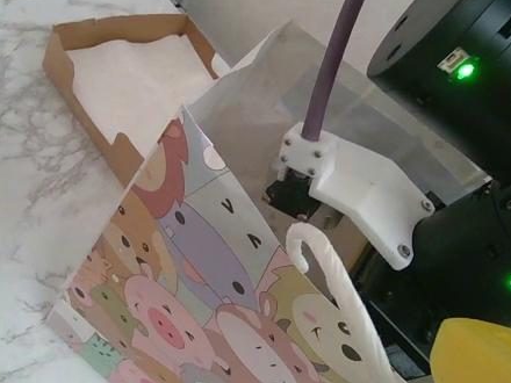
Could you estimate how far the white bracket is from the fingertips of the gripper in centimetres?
13.6 centimeters.
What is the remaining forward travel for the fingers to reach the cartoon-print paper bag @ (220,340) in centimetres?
Approximately 9.1 centimeters.
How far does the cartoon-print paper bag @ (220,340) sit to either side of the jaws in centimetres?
Close to 0.6 centimeters right.
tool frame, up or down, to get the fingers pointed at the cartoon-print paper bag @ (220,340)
The gripper should go down.
